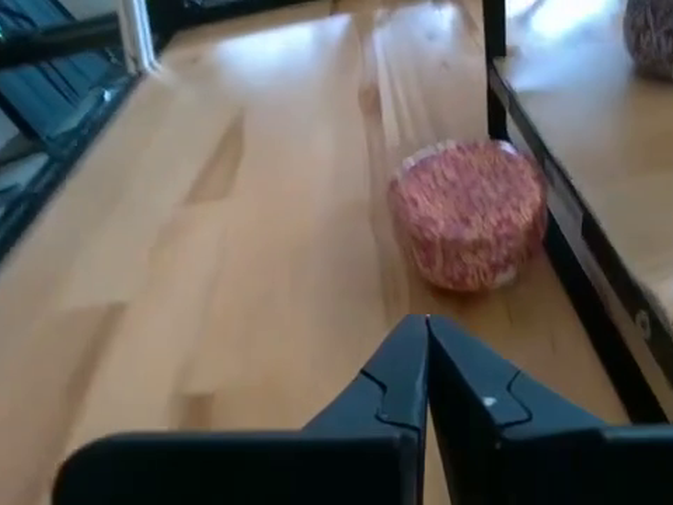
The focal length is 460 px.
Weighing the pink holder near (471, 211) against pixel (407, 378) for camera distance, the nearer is pixel (407, 378).
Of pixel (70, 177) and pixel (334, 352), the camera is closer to pixel (334, 352).
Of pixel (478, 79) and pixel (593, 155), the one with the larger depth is pixel (478, 79).
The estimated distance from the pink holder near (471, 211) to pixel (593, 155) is 4.9 cm.
